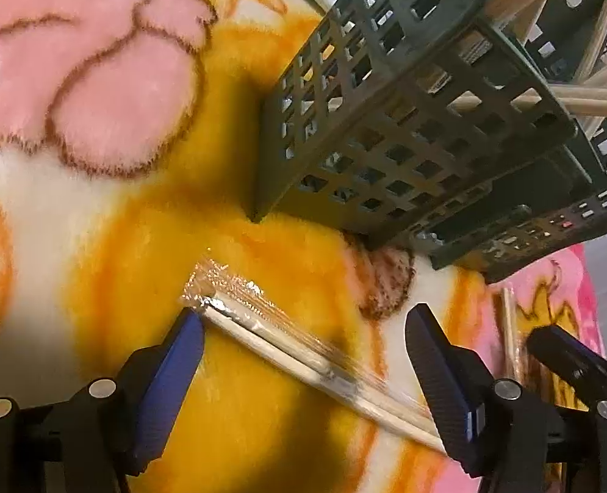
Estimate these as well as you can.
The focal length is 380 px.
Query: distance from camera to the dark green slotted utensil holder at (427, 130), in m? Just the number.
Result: 0.105
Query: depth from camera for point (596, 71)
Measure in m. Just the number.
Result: 0.122
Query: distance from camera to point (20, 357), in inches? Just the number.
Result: 3.1
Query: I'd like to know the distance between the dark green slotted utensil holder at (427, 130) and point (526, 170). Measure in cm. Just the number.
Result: 5.6
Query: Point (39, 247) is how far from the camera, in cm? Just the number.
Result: 9.2
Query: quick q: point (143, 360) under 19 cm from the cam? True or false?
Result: True
